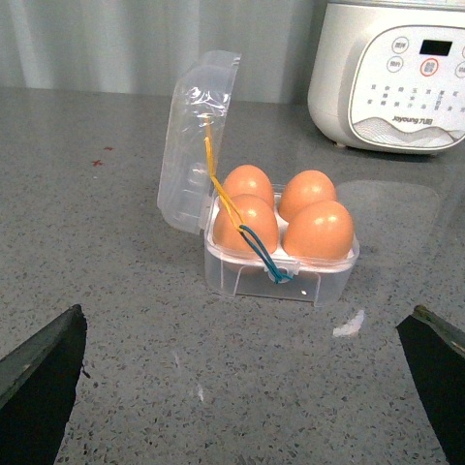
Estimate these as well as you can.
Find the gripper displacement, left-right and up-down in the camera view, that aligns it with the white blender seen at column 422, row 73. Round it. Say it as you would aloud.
right nine inches, then up one inch

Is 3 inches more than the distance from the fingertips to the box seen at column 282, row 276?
no

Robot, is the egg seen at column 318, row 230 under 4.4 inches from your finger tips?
no

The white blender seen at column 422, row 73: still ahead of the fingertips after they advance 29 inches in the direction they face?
no

